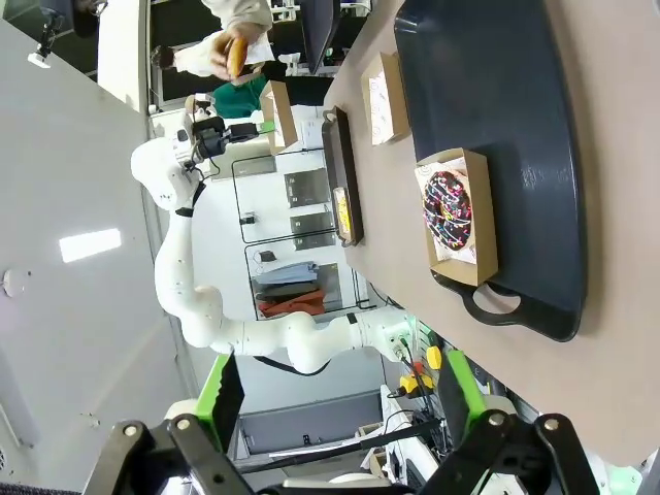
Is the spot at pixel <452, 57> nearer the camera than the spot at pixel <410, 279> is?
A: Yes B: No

A

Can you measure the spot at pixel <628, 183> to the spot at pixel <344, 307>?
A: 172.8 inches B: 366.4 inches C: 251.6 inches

A

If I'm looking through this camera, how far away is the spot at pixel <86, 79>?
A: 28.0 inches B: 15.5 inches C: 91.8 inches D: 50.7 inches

C

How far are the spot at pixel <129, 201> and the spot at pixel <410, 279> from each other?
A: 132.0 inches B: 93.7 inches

A

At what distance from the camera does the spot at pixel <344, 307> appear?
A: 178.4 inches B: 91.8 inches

A

